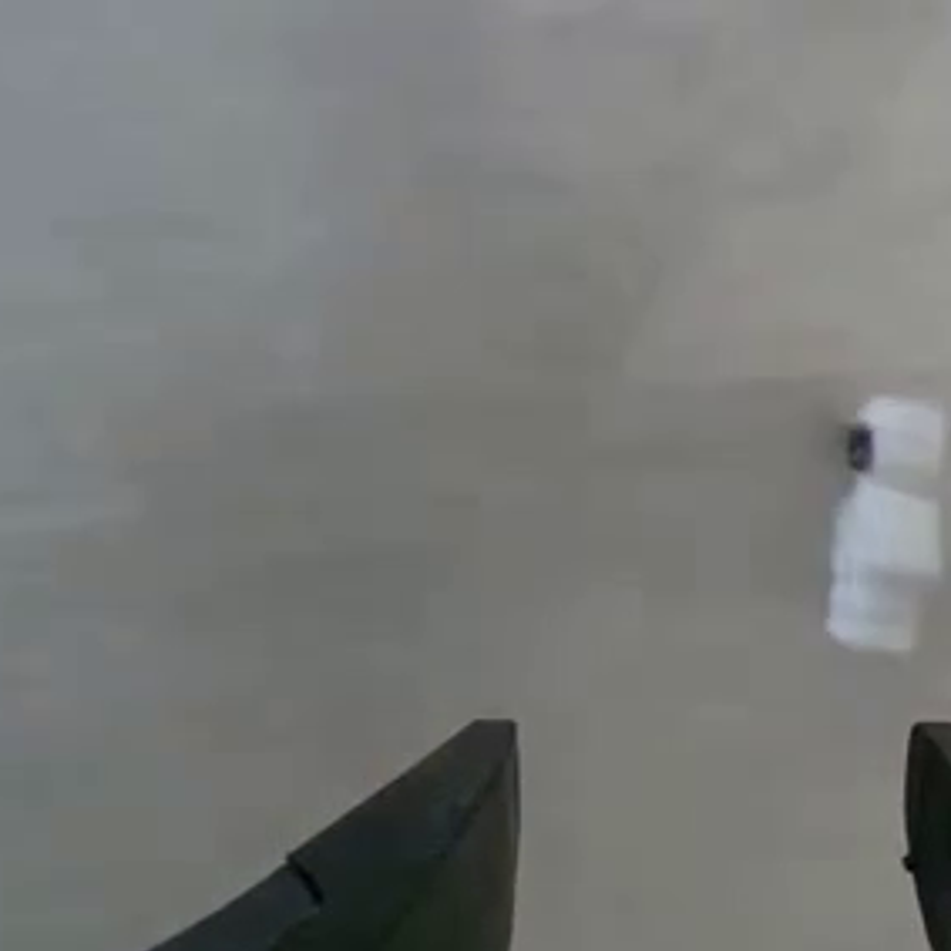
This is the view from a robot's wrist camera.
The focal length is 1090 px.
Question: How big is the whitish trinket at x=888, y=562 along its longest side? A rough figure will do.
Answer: 4cm

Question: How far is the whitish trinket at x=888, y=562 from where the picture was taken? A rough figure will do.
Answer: 16cm

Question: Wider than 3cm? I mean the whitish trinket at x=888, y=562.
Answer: no

